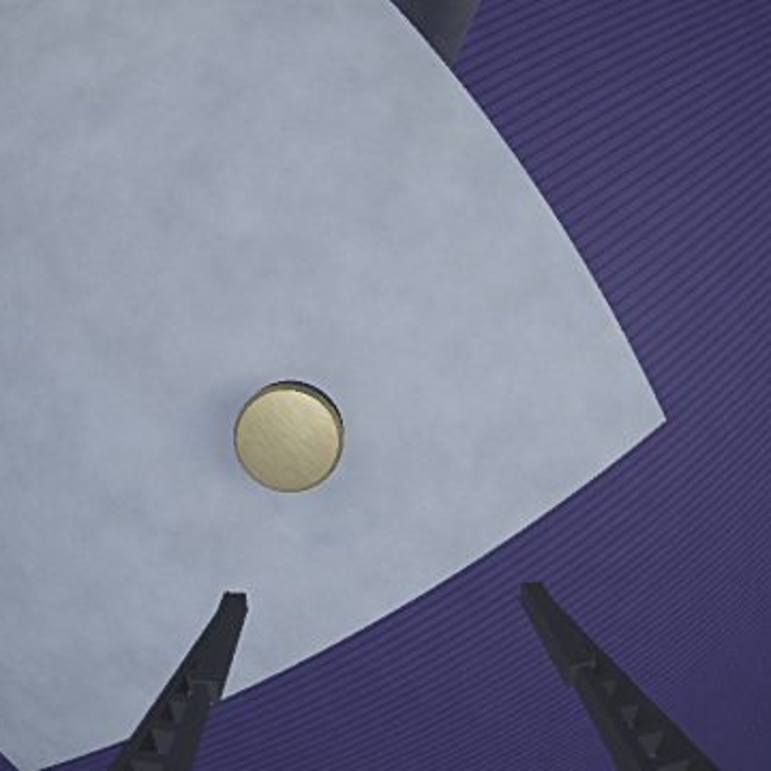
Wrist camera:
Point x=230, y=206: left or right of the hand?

Left for point x=230, y=206.

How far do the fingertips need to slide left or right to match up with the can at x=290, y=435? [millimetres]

Close to 54 millimetres to the left.

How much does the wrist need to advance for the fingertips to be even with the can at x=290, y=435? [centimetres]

About 24.8 centimetres, forward only.

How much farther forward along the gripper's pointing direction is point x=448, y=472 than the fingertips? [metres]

That'd be 0.282 metres.

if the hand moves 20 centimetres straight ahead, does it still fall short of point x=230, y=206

Yes

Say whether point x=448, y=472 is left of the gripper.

No

